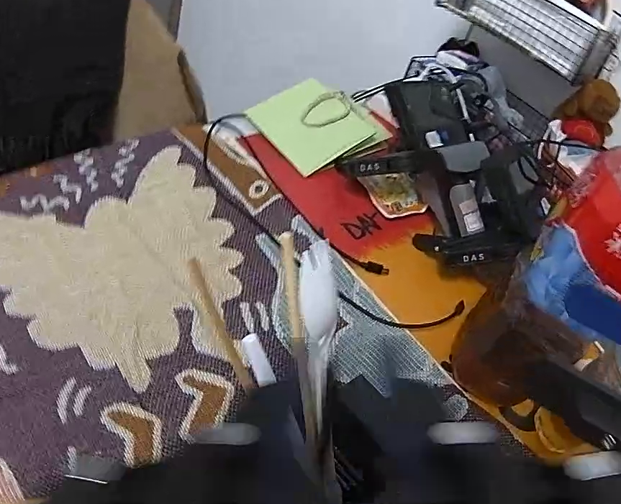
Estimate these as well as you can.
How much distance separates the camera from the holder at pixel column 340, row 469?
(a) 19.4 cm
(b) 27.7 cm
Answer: a
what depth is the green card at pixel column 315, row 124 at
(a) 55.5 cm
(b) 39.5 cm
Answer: a
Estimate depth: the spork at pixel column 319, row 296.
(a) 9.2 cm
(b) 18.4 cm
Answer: b
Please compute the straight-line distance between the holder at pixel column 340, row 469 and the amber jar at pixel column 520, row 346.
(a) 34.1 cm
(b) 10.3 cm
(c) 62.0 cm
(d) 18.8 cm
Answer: d
